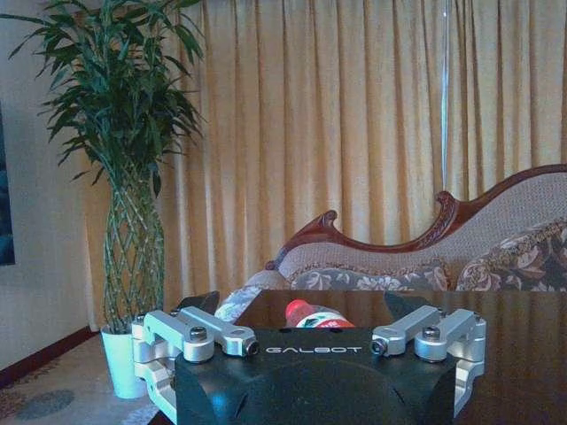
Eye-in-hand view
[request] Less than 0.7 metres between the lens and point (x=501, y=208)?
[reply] no
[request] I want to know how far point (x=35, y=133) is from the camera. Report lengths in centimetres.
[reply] Roughly 214 centimetres from the viewpoint.
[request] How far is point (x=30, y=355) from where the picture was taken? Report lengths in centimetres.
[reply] It's about 205 centimetres away.
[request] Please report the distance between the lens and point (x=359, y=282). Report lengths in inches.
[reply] 59 inches.
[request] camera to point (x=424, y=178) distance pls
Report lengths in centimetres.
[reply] About 216 centimetres.
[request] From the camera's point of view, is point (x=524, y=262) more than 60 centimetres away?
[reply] yes
